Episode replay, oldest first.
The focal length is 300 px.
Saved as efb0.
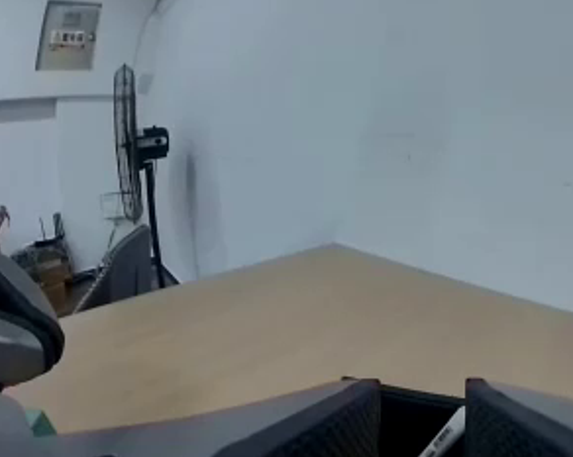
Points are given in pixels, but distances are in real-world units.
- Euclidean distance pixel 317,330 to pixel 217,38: 133 centimeters
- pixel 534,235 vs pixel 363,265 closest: pixel 534,235
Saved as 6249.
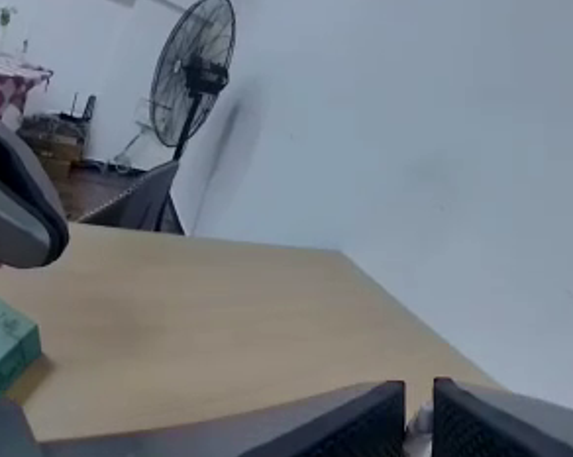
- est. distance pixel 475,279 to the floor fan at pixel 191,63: 147 centimeters
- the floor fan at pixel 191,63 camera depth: 136 centimeters
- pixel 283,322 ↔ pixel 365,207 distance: 42 centimeters
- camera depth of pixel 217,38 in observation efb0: 126 centimeters
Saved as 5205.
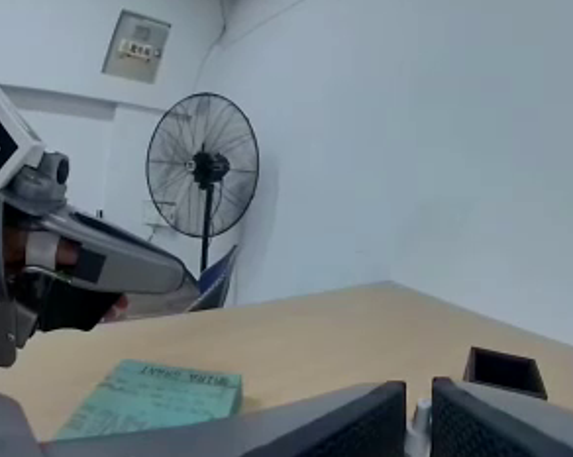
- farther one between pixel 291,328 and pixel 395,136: pixel 395,136
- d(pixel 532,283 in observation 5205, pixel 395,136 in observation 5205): 64 centimeters
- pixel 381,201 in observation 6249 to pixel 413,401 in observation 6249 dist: 50 centimeters
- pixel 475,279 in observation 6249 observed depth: 51 centimeters
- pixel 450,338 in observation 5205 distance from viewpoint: 55 centimeters
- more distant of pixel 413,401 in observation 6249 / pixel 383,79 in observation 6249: pixel 383,79 in observation 6249
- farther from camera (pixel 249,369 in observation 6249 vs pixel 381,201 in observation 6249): pixel 381,201 in observation 6249
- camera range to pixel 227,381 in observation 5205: 37 centimeters
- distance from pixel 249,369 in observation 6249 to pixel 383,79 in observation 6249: 79 centimeters
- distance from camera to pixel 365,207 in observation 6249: 78 centimeters
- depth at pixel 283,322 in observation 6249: 48 centimeters
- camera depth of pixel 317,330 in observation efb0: 43 centimeters
